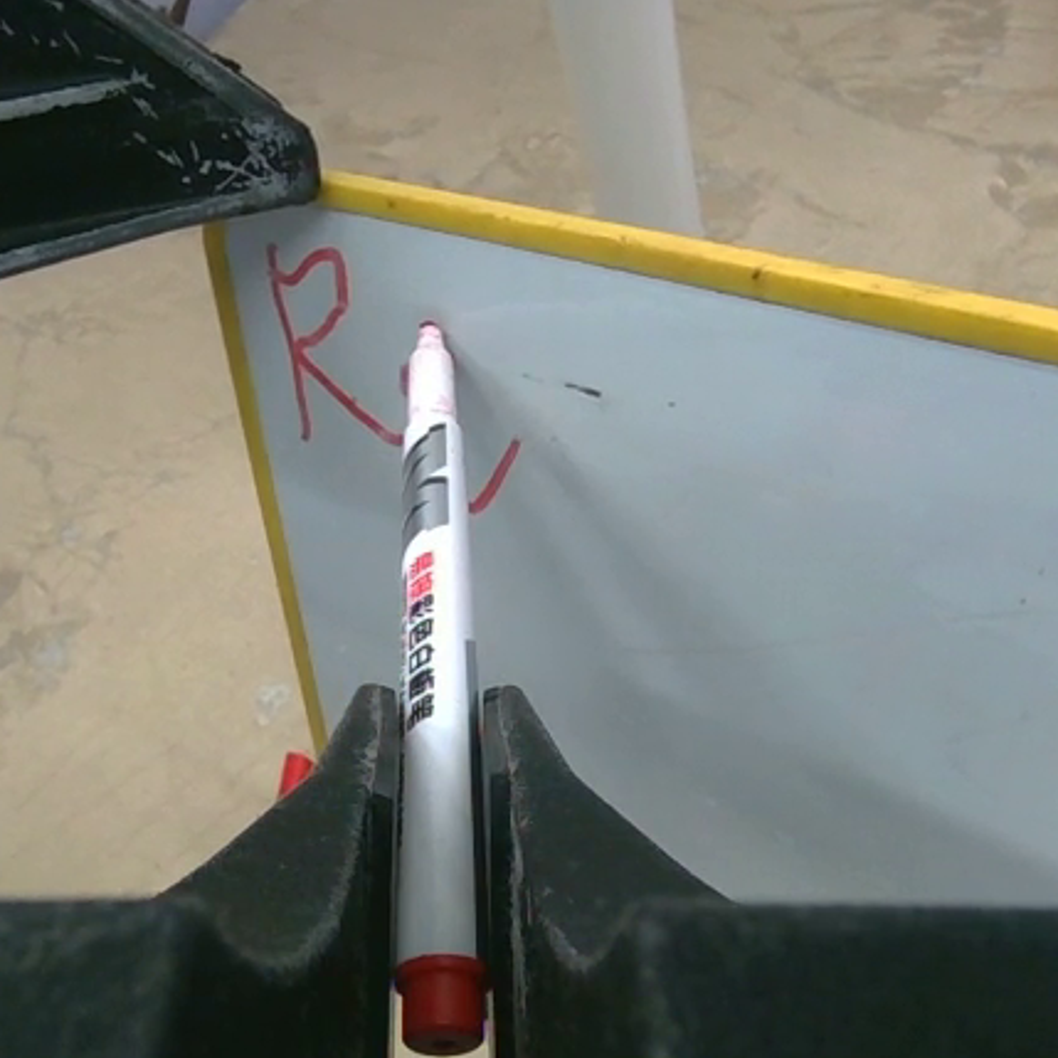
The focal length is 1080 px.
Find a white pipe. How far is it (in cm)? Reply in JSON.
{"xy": [615, 75], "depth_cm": 22.6}
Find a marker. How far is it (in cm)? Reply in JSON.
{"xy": [440, 975], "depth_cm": 10.5}
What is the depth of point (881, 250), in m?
0.419
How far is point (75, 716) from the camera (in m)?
0.425
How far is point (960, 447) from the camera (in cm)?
15.0
